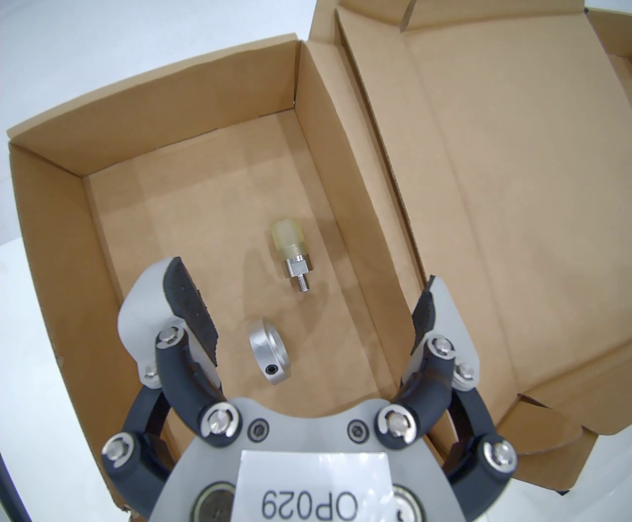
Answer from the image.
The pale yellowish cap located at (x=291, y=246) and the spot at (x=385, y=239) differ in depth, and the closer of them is the spot at (x=385, y=239).
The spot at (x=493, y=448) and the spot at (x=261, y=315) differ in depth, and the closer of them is the spot at (x=493, y=448).
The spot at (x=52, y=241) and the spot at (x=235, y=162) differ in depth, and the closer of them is the spot at (x=52, y=241).
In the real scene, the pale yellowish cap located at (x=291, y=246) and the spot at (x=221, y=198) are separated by 0.077 metres, point to point.
